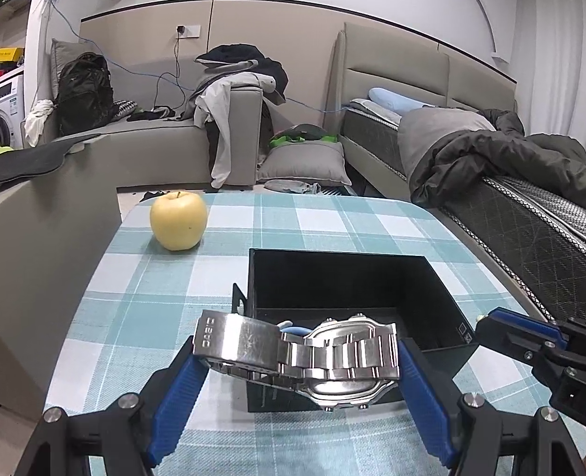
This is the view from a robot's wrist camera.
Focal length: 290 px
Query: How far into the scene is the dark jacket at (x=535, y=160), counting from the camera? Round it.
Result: approximately 51 centimeters
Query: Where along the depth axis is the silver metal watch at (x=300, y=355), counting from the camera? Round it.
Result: approximately 10 centimeters
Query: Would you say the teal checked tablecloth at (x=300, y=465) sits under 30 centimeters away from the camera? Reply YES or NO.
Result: YES
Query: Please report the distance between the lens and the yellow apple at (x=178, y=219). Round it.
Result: approximately 32 centimeters
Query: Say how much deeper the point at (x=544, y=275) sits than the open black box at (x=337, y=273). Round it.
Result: approximately 22 centimeters
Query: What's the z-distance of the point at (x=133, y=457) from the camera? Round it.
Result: approximately 4 centimeters
